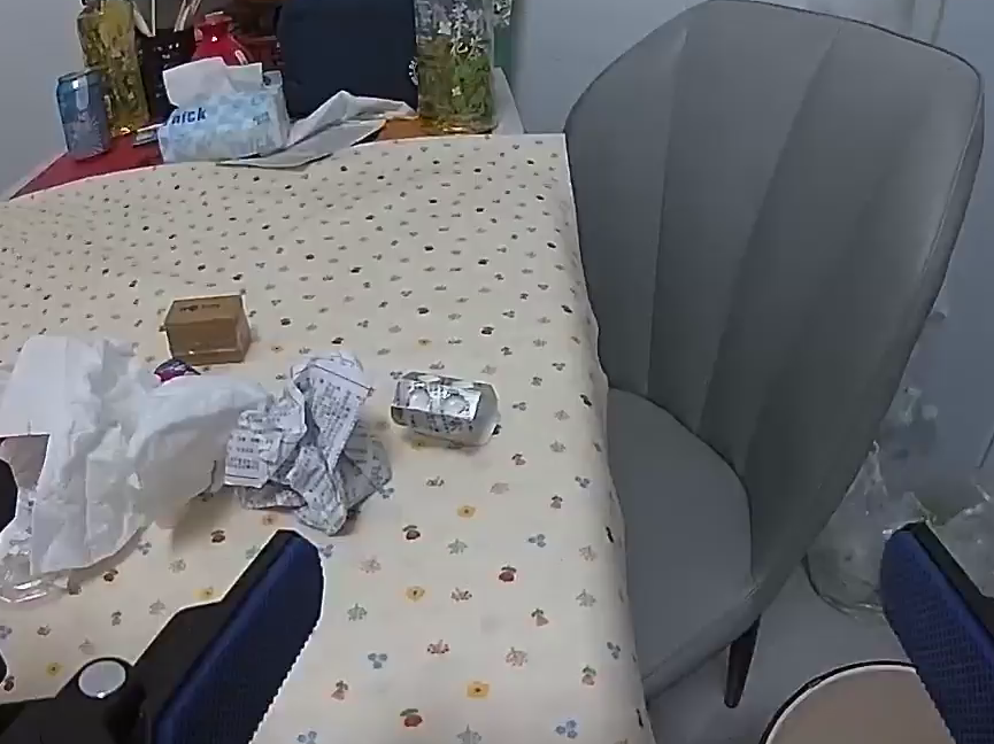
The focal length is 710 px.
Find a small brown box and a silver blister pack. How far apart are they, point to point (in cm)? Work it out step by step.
Small brown box: at (208, 326), depth ≈ 35.9 cm
Silver blister pack: at (444, 410), depth ≈ 30.9 cm
Difference in the image plane ≈ 15.8 cm
Depth difference = 35.9 - 30.9 = 5.0 cm
Distance = √(difference in the image plane² + depth difference²) = √(15.8² + 5.0²) = 16.6 cm
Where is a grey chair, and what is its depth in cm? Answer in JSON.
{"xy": [771, 289], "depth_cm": 66.7}
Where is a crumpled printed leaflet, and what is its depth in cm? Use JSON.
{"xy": [317, 450], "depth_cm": 27.0}
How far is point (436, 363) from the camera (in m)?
0.383
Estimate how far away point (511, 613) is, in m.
0.251
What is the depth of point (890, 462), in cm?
110.2
